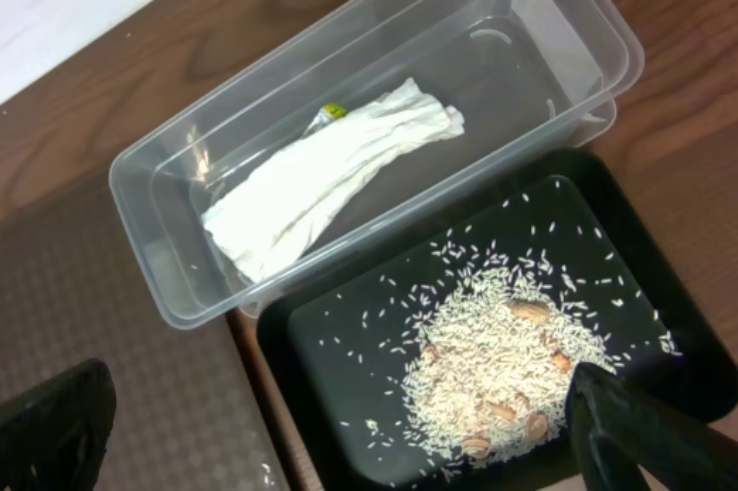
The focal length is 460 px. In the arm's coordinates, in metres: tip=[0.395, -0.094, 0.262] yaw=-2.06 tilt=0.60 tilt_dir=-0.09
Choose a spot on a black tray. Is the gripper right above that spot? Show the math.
Black tray: pixel (330, 385)
Where the gripper would land: (425, 321)
Offset right in the image ≈ -0.075 m
Offset up in the image ≈ -0.052 m
Image right, in the arm's axes = (cos(yaw), sin(yaw)) = (cos(-2.06), sin(-2.06)) = (-0.470, -0.883)
Image up, in the arm's axes = (-sin(yaw), cos(yaw)) = (0.883, -0.470)
Move = offset right × image right + offset up × image up = -0.075 × (-0.470, -0.883) + (-0.052) × (0.883, -0.470) = (-0.011, 0.091) m
Goal = tip + move = (0.395, -0.094) + (-0.011, 0.091) = (0.384, -0.003) m
Length of the move = √((-0.011)² + 0.091²) = 0.092 m
Lined up (within 0.02 m)? 0.092 ≥ 0.02, so no
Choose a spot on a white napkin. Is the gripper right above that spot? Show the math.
White napkin: pixel (264, 222)
Where the gripper would land: (425, 321)
Offset right in the image ≈ -0.116 m
Offset up in the image ≈ 0.074 m
Image right, in the arm's axes = (cos(yaw), sin(yaw)) = (cos(-2.06), sin(-2.06)) = (-0.470, -0.883)
Image up, in the arm's axes = (-sin(yaw), cos(yaw)) = (0.883, -0.470)
Move = offset right × image right + offset up × image up = -0.116 × (-0.470, -0.883) + 0.074 × (0.883, -0.470) = (0.120, 0.068) m
Goal = tip + move = (0.395, -0.094) + (0.120, 0.068) = (0.515, -0.026) m
Length of the move = √(0.120² + 0.068²) = 0.138 m
Lined up (within 0.02 m)? 0.138 ≥ 0.02, so no
